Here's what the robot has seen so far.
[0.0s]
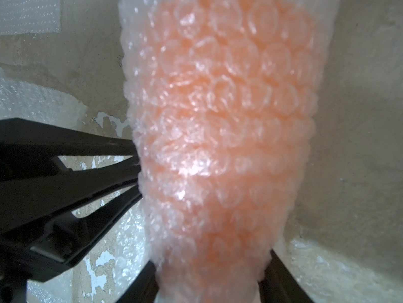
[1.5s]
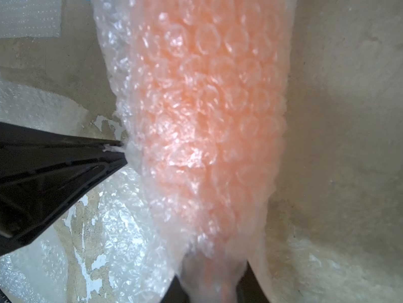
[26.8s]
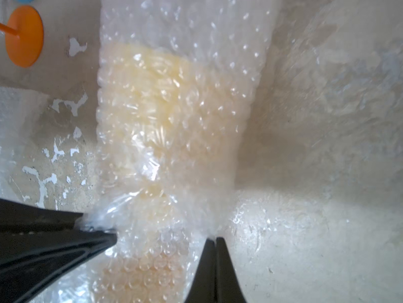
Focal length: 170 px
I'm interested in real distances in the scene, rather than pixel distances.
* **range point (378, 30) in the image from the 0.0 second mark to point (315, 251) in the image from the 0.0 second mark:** 0.133 m.
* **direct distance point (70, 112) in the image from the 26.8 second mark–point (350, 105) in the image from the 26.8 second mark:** 0.302 m.
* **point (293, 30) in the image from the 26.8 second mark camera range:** 0.137 m.
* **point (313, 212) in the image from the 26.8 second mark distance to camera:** 0.139 m.
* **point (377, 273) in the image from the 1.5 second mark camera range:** 0.099 m.
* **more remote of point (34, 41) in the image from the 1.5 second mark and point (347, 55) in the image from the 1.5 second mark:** Point (34, 41) in the image from the 1.5 second mark.
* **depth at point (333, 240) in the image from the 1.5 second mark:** 0.109 m.
